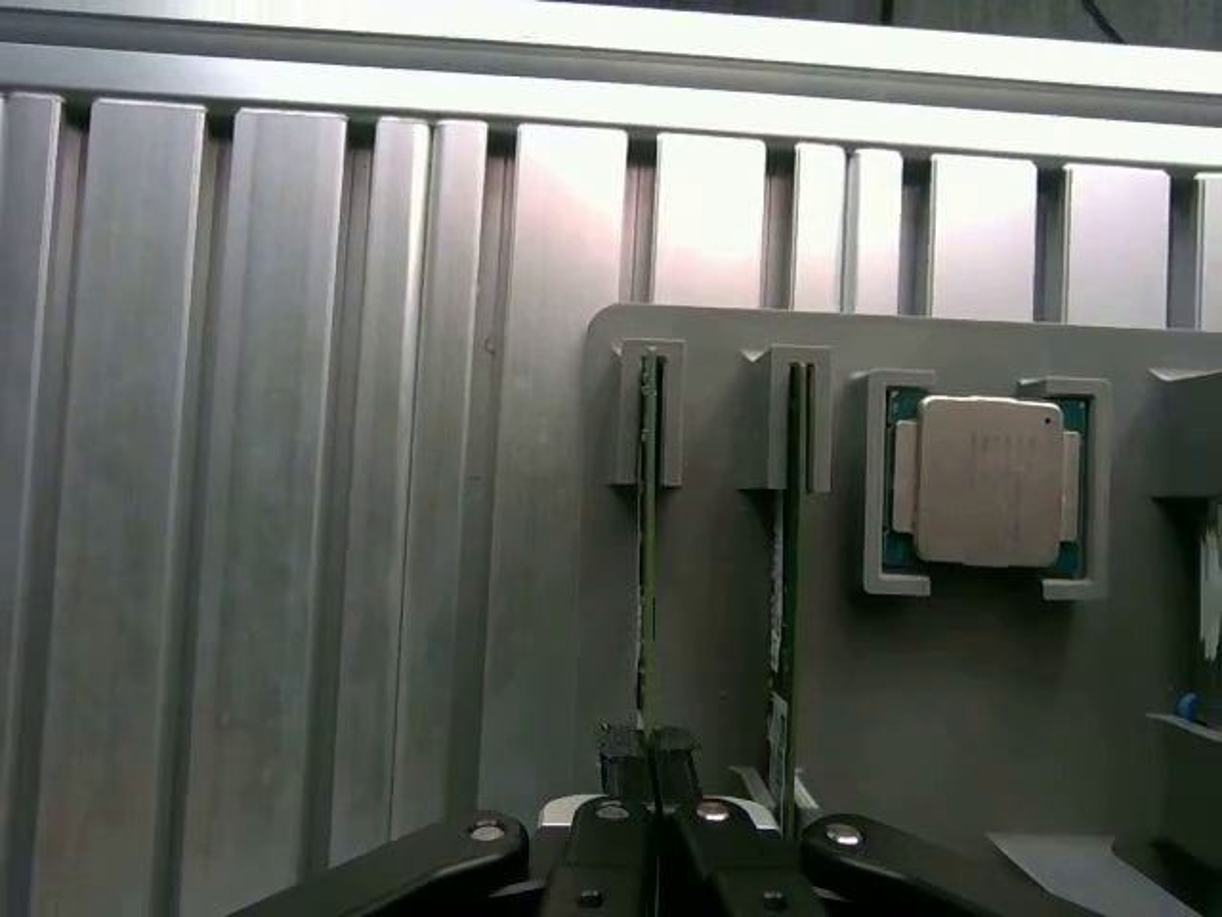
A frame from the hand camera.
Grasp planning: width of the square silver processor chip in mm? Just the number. 40
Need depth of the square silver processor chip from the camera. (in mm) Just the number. 191
